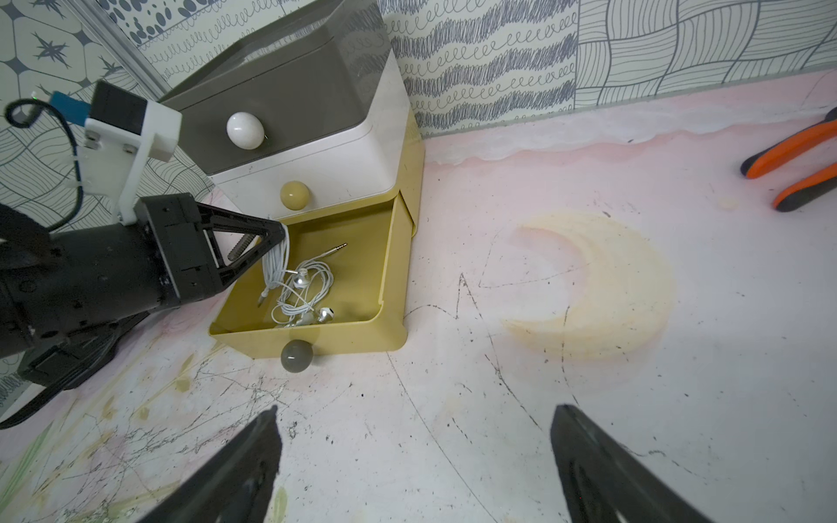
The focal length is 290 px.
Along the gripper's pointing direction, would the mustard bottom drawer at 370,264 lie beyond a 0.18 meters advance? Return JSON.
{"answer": true}
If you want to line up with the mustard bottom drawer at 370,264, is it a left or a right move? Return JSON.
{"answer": "left"}
